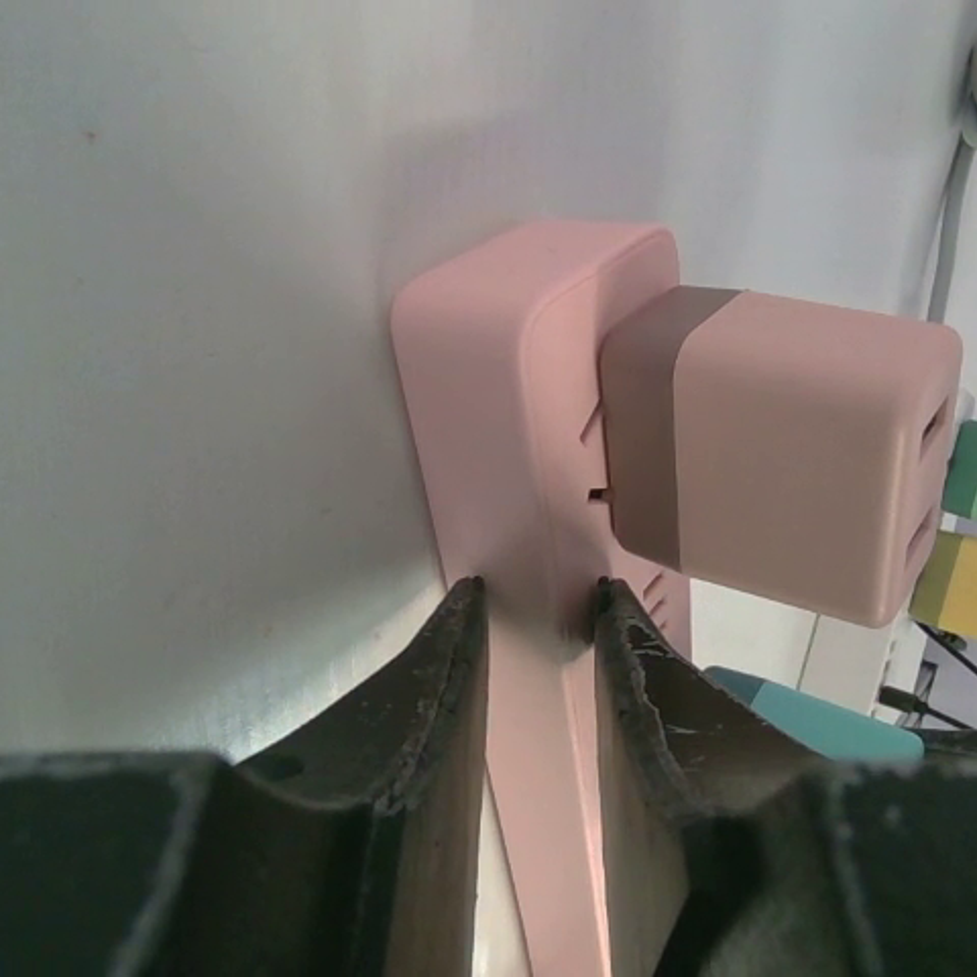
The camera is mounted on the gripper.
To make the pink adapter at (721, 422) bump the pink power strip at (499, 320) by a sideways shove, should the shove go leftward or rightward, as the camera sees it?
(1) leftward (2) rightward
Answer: (1)
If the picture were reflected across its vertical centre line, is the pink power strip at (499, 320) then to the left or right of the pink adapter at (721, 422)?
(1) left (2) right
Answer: (2)
